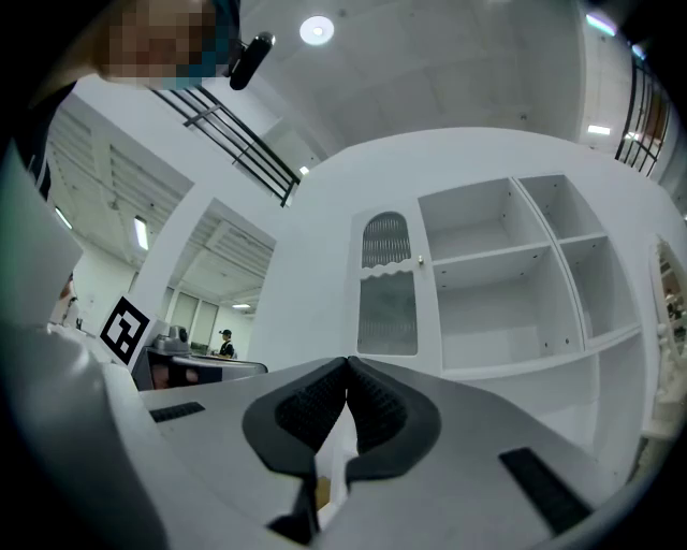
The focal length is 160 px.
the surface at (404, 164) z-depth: 45.9 in
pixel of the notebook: Notebook not visible
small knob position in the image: (421, 261)
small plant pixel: Small plant not found
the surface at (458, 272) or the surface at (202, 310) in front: The surface at (458, 272)
